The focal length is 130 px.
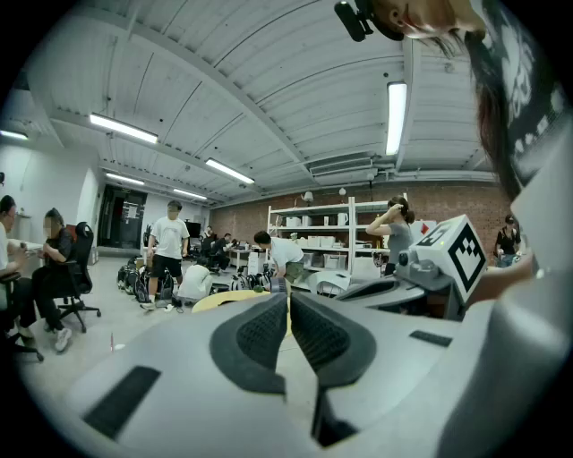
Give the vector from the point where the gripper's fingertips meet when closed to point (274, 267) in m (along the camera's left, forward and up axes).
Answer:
(0.317, 3.092, -0.927)

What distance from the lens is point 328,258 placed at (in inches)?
94.68

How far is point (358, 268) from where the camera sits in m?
2.03

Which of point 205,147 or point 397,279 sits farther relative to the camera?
point 205,147

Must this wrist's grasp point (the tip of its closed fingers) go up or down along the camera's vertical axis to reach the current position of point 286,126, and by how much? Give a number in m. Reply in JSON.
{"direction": "up", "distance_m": 1.628}

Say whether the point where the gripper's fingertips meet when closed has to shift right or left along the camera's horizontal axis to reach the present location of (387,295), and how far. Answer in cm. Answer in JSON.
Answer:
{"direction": "right", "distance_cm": 9.4}

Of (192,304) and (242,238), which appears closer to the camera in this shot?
(192,304)

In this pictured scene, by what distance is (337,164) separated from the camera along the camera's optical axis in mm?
2450

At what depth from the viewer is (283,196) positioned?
400.5 cm

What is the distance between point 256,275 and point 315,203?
222.3cm

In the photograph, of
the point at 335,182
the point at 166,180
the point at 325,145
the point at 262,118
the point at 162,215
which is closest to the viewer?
the point at 262,118

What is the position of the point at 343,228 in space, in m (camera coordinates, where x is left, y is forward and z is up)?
(-1.078, 2.478, -0.032)

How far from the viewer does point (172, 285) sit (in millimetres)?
1760

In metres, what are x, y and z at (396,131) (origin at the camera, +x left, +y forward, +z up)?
(-1.361, 1.194, 1.200)

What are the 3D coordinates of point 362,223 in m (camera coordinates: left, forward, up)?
(-1.634, 2.724, 0.081)

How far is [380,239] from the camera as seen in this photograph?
217.2 centimetres

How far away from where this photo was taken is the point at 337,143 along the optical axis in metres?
2.11

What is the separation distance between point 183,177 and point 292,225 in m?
3.75

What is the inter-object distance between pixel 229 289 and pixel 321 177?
3.02m

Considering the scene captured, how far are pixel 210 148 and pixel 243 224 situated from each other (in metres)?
2.84

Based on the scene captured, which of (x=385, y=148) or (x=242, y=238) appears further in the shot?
(x=242, y=238)

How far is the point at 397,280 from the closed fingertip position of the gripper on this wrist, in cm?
13.2

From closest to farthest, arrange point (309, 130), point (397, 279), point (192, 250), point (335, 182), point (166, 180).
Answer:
1. point (397, 279)
2. point (309, 130)
3. point (335, 182)
4. point (166, 180)
5. point (192, 250)

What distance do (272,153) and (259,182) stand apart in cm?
148.6

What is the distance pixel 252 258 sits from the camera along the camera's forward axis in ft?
11.91

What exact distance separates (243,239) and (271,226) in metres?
1.78

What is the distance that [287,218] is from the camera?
3.06 metres
